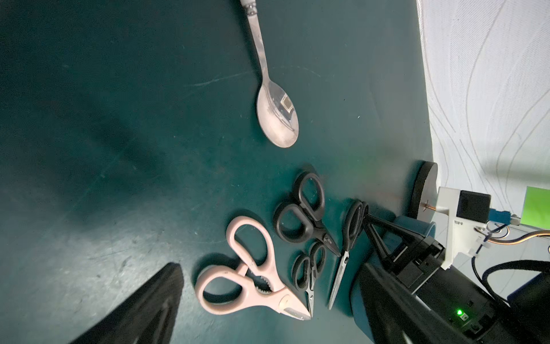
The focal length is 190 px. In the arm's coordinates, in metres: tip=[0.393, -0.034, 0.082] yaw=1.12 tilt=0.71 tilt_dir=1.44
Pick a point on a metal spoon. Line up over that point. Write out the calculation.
Metal spoon: at (276, 119)
Spot straight below the gripper: (213, 217)
Offset right in the image ≈ 0.050 m
Offset up in the image ≈ 0.069 m
Image right, in the arm's axes = (cos(yaw), sin(yaw)) = (cos(1.12), sin(1.12)) = (0.436, 0.900)
Image up, in the arm's axes = (-sin(yaw), cos(yaw)) = (-0.900, 0.436)
Move = offset right × image right + offset up × image up = 0.050 × (0.436, 0.900) + 0.069 × (-0.900, 0.436) = (-0.040, 0.075) m
Goal = tip + move = (0.393, -0.034) + (-0.040, 0.075) = (0.353, 0.041) m
Length of the move = √((-0.040)² + 0.075²) = 0.085 m
Lined up already (within 0.02 m)? 0.085 ≥ 0.02, so no
